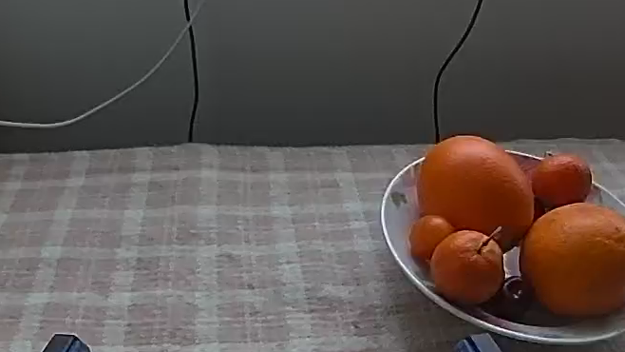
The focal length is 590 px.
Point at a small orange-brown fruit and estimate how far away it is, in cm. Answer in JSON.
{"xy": [464, 262], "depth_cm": 27.0}
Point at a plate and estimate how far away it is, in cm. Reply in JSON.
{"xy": [539, 326], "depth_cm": 27.7}
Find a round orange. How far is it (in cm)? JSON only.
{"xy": [580, 253], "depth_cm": 26.5}
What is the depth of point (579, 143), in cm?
48.3
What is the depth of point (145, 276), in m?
0.331
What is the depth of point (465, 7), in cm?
53.0
